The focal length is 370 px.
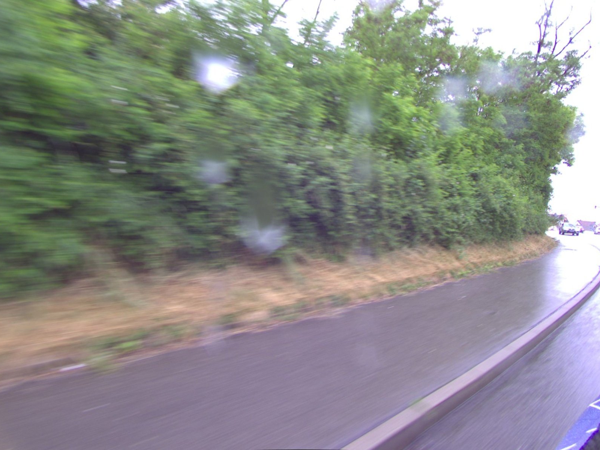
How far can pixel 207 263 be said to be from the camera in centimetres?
526

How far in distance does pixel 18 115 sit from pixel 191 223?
7.14ft

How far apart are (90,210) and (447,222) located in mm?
8719

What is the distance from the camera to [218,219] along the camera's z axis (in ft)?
17.2

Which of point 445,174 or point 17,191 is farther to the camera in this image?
point 445,174

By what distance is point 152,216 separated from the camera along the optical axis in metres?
4.68

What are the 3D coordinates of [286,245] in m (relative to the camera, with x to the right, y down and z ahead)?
(-0.22, 0.32, 6.10)

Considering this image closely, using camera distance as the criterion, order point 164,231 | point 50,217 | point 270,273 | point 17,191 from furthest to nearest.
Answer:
point 270,273
point 164,231
point 50,217
point 17,191

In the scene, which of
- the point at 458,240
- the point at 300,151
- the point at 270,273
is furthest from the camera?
the point at 458,240

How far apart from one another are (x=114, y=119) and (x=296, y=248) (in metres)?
3.39

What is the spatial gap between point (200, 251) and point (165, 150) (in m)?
1.37

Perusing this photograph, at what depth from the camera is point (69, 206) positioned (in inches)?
167

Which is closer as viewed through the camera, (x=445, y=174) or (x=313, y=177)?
(x=313, y=177)

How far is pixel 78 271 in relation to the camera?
13.7ft

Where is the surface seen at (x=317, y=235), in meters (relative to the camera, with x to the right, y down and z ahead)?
(0.33, 0.19, 7.13)

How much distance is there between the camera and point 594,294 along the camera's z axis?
7954 mm

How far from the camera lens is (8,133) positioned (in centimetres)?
431

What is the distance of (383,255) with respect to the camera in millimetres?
7826

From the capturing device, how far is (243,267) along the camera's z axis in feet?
18.6

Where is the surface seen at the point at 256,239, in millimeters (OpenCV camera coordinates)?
(-676, 212, 5748)

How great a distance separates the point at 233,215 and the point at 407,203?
4.11 meters

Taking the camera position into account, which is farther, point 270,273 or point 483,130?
point 483,130

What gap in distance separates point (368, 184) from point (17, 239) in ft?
18.0
